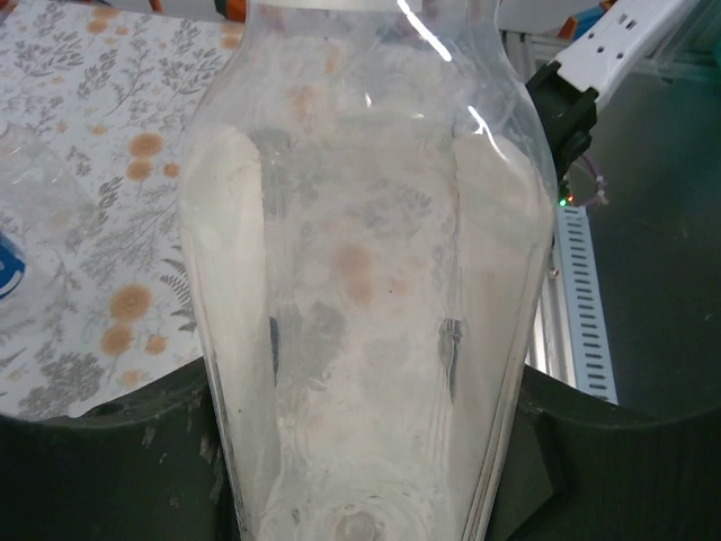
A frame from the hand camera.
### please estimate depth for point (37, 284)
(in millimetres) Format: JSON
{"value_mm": 455}

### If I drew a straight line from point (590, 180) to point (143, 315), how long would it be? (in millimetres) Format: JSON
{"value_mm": 565}

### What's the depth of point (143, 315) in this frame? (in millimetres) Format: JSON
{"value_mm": 448}

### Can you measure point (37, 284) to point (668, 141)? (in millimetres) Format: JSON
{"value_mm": 817}

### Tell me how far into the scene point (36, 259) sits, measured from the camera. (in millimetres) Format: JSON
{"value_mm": 468}

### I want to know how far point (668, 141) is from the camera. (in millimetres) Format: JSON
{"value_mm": 620}

